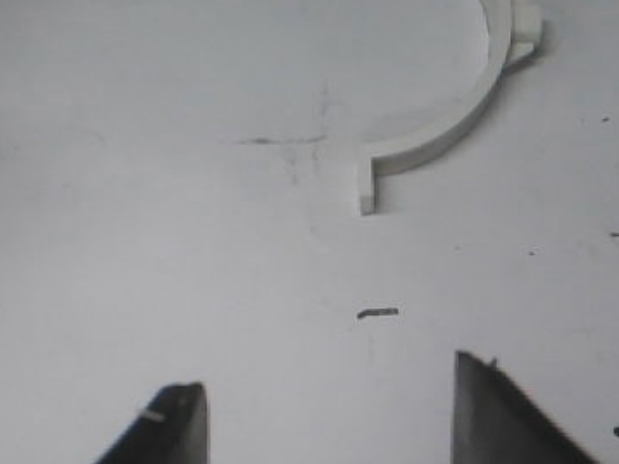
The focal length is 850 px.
Query: between point (445, 9) and point (614, 390) which is further from camera
Result: point (445, 9)
Query: between point (585, 397) and point (114, 43) which is further from camera
Result: point (114, 43)
Query: Point (528, 252) and point (614, 390): distance? In centimetres, please.
Result: 5.8 centimeters
Query: What distance is there between point (445, 9) and point (452, 306)? In centimetres, please.
Result: 12.7 centimeters
Query: Tell me the distance from the camera to point (452, 306). In centimetres, please.
Result: 31.8 centimeters
